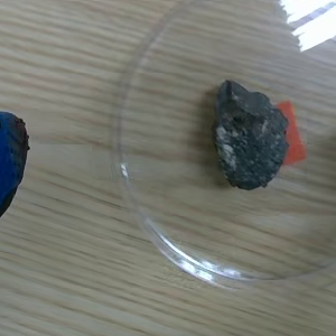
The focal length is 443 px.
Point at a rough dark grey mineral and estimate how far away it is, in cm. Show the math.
Pixel: (250, 136)
Edge pixels: (250, 92), (250, 189)
Span in pixels = 189 - 92 = 97 px
Physical span: about 2.8 cm
Depth = focal length * physical span / span in pixels = 443 * 2.8 / 97 = 12.8 cm
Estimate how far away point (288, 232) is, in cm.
14.2
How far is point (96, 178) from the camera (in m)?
0.143
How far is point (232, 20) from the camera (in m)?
0.138
